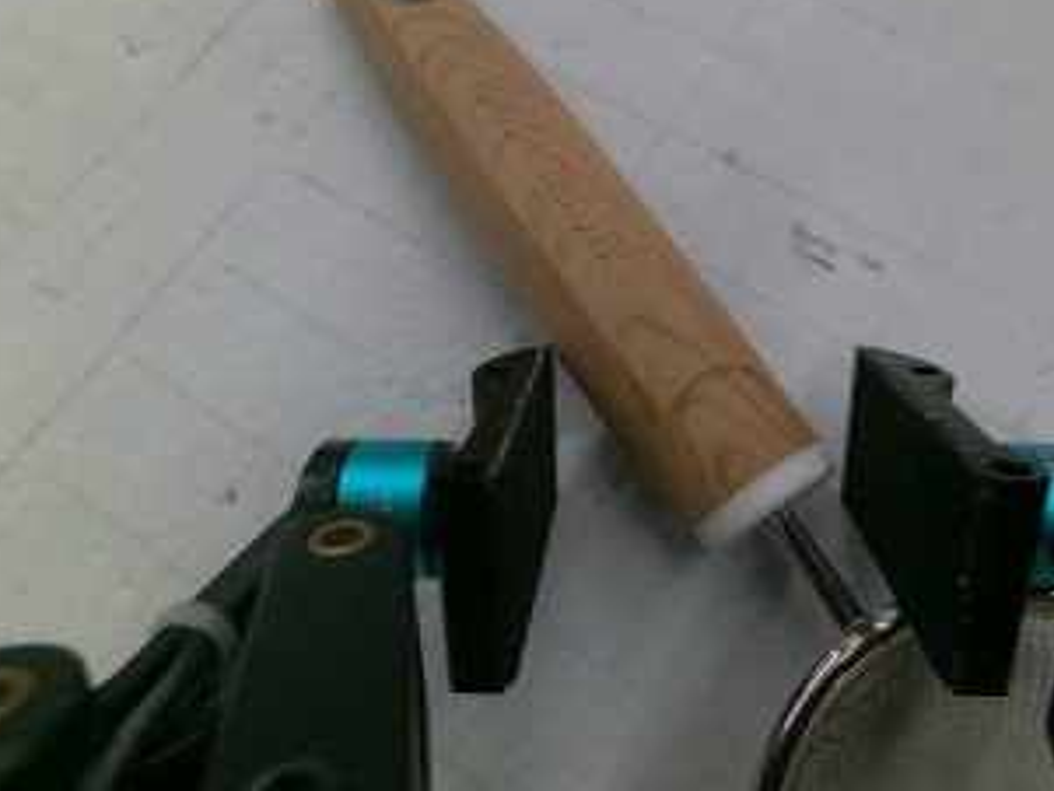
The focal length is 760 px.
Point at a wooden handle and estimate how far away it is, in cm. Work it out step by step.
Location: (663, 362)
Opposite edges: (505, 263), (617, 179)
Size in the image = sqrt((617 - 505)^2 + (263 - 179)^2) = 140 px
Physical size: about 1.9 cm
Distance from the camera = focal length * physical size / size in the image = 760 * 1.9 / 140 = 10.3 cm
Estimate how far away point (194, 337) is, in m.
0.117
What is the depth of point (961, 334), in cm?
11.7
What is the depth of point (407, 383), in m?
0.114
